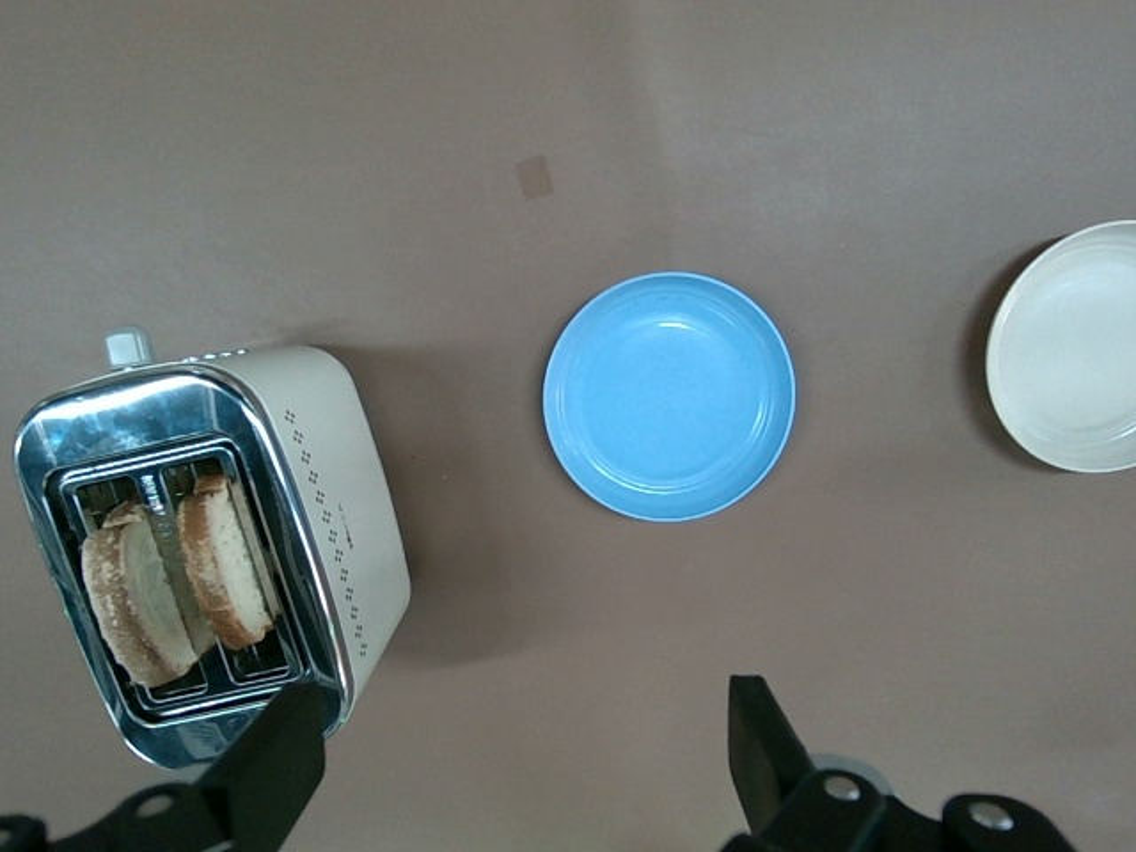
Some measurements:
[request] Find the true width of the blue plate near (668, 394). [metres]
[reply] 0.201 metres
[request] Please tell me the depth of the toaster near (343, 480) as seen from the camera. [metres]
[reply] 0.469 metres
[request] Please tell me the depth of the beige plate near (1076, 347) as seen from the camera. [metres]
[reply] 0.543 metres
